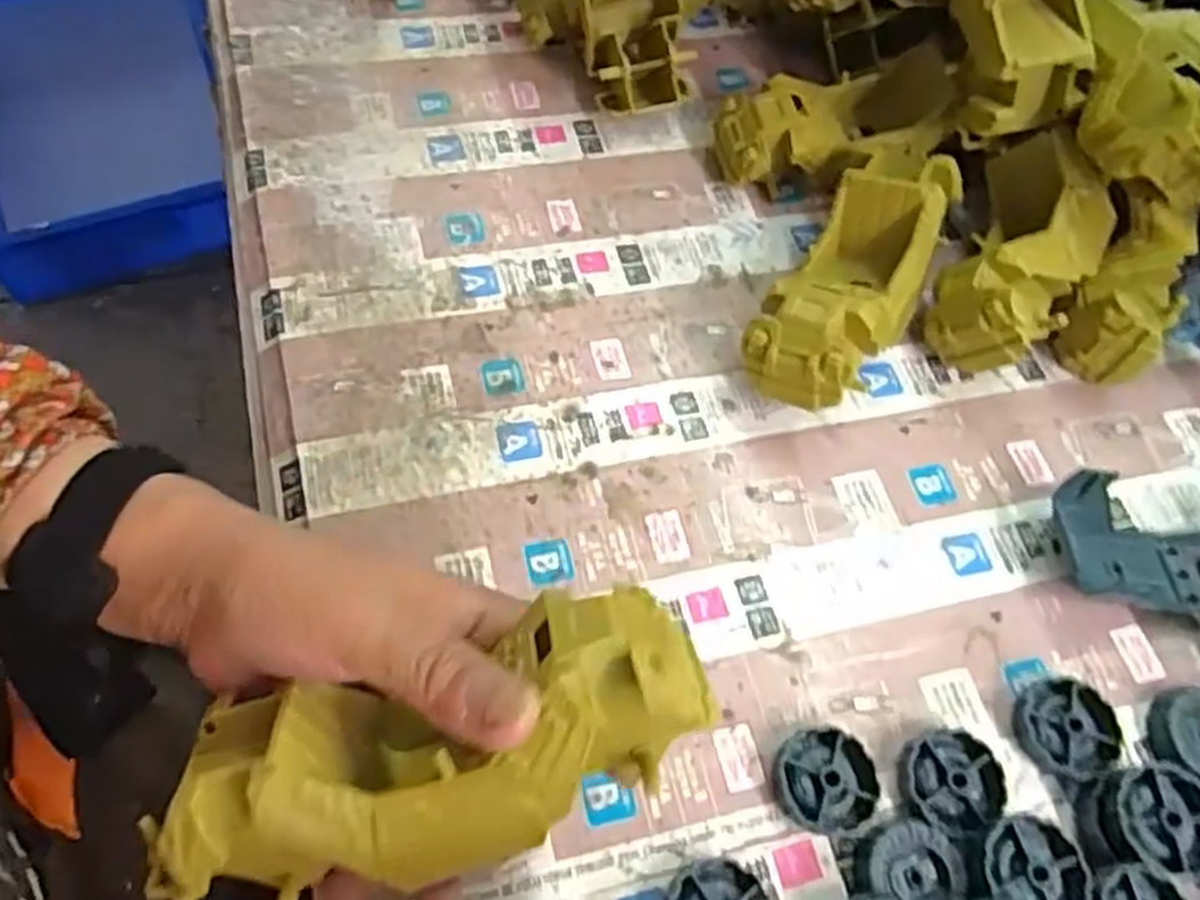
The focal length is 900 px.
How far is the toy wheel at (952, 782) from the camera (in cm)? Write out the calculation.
Opposite edges: (897, 782), (1006, 782)
Real size ≈ 4.3 cm
Size in pixels = 1006 - 897 = 109 px
Distance from the camera = focal length * real size / size in pixels = 900 * 4.3 / 109 = 35.5 cm
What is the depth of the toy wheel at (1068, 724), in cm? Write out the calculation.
Opposite edges: (1011, 729), (1122, 729)
Real size ≈ 4.5 cm
Size in pixels = 1122 - 1011 = 111 px
Distance from the camera = focal length * real size / size in pixels = 900 * 4.5 / 111 = 36.5 cm
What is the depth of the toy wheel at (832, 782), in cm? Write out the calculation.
Opposite edges: (830, 726), (830, 838)
Real size ≈ 4.4 cm
Size in pixels = 838 - 726 = 112 px
Distance from the camera = focal length * real size / size in pixels = 900 * 4.4 / 112 = 35.4 cm
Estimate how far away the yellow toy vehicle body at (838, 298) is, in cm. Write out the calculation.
Opposite edges: (942, 155), (782, 404)
Real size ≈ 14.7 cm
Size in pixels = sqrt((942 - 782)^2 + (404 - 155)^2) = 296 px
Distance from the camera = focal length * real size / size in pixels = 900 * 14.7 / 296 = 44.7 cm
